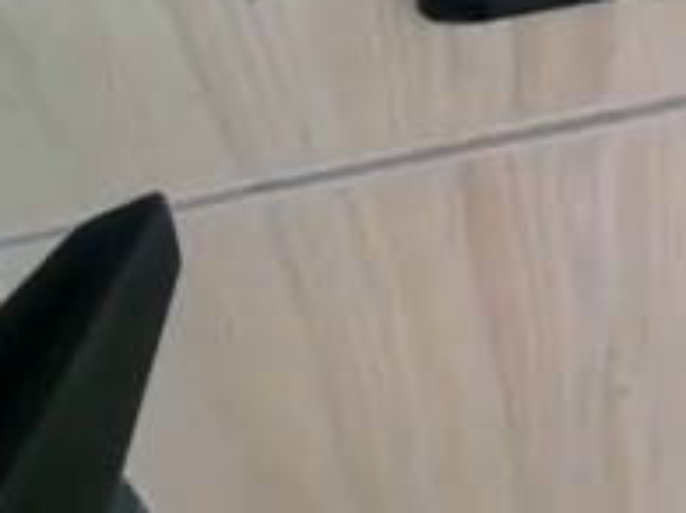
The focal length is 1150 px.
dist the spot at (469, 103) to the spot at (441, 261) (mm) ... 85
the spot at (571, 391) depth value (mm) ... 554
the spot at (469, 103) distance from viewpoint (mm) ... 390
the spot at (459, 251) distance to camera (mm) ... 452
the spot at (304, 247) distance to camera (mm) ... 437
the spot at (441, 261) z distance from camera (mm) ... 457
